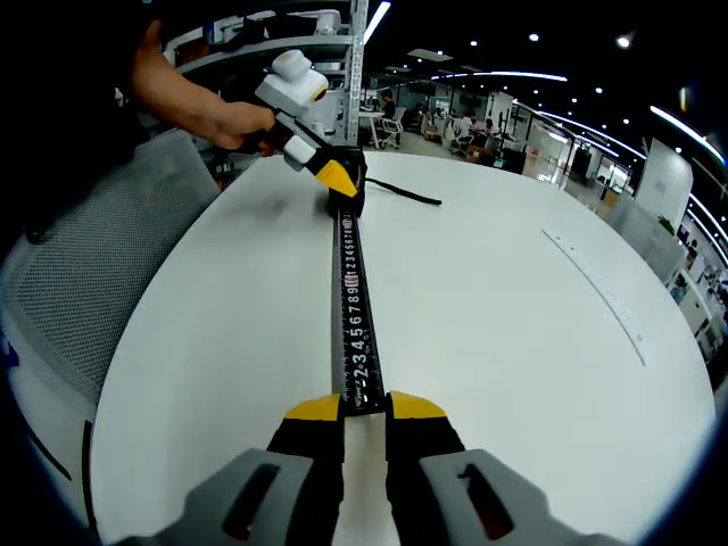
quick check: pixel (x=469, y=118) or pixel (x=246, y=405) closer to cam?
Answer:
The nearer one is pixel (x=246, y=405).
Distance of pixel (x=287, y=333) from the lens in centimeters?
Answer:
Approximately 16.6cm.
am i right that pixel (x=479, y=121) is further from camera than pixel (x=197, y=416)
(yes/no)
Answer:
Yes.
Which is further into the scene, pixel (x=536, y=198) or pixel (x=327, y=329)?
Answer:
The more distant is pixel (x=536, y=198).
I want to know how far pixel (x=536, y=198) is from pixel (x=197, y=416). Use centimeters.
Answer:
Just about 74.7cm.
